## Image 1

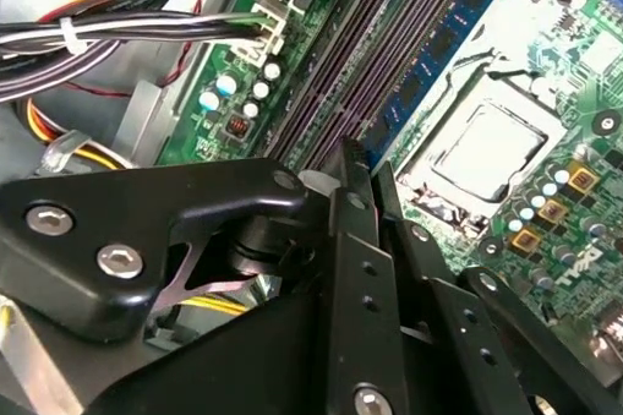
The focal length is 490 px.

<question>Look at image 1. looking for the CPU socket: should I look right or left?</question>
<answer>right</answer>
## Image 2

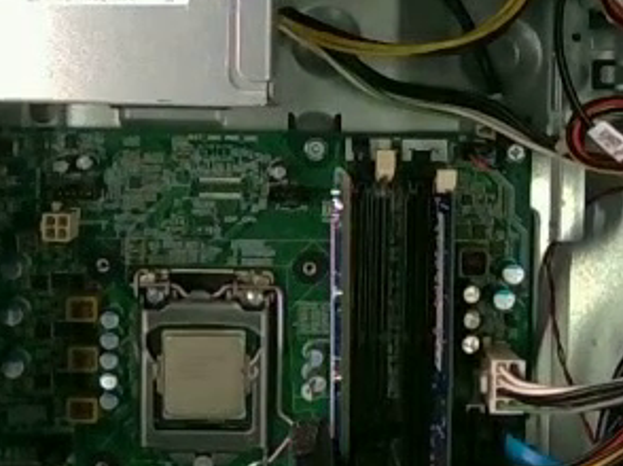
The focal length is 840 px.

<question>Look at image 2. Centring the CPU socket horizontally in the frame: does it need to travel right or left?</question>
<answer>right</answer>
